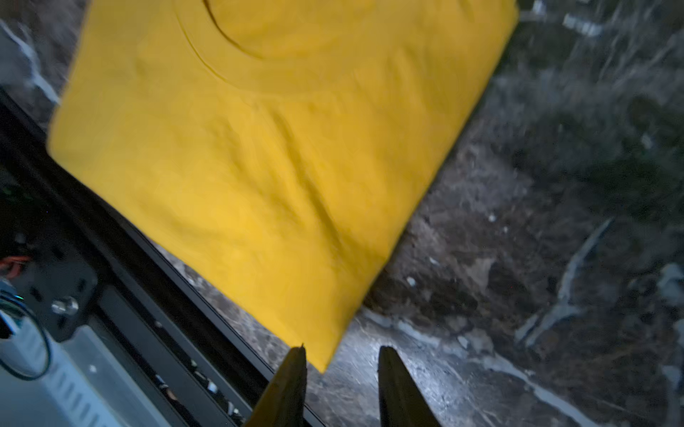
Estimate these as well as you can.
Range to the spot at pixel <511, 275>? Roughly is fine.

115 mm

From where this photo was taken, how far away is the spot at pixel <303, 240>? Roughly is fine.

131 mm

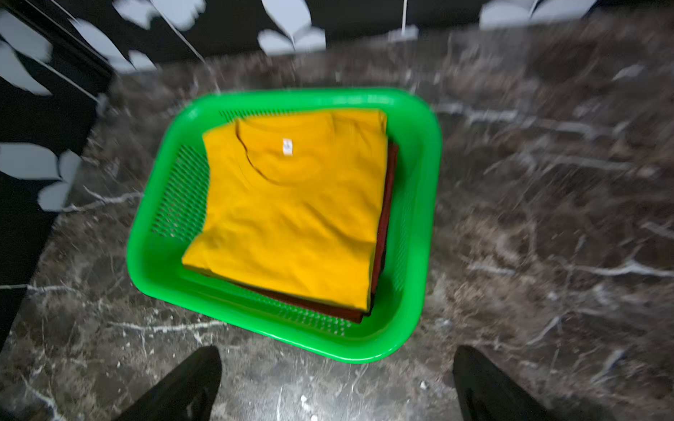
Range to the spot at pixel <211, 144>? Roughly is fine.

345 mm

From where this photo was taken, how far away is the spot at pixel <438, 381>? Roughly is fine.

265 mm

